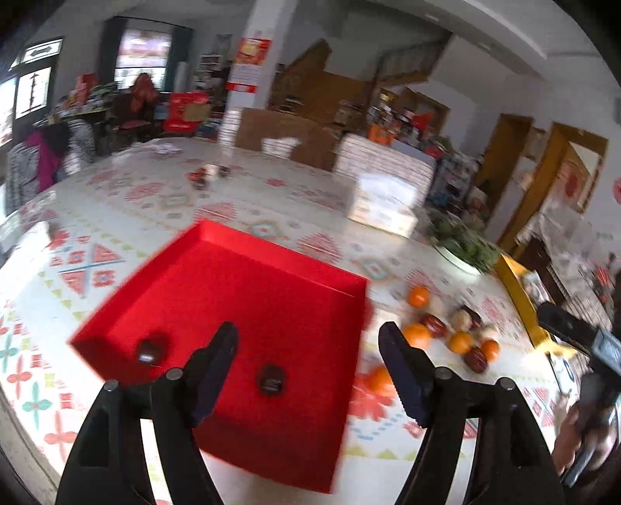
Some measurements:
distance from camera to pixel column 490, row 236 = 251 cm.
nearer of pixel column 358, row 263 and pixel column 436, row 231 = Pixel column 358, row 263.
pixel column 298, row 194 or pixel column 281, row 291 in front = Pixel column 281, row 291.
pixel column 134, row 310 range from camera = 20 cm.
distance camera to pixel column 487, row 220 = 267 cm.
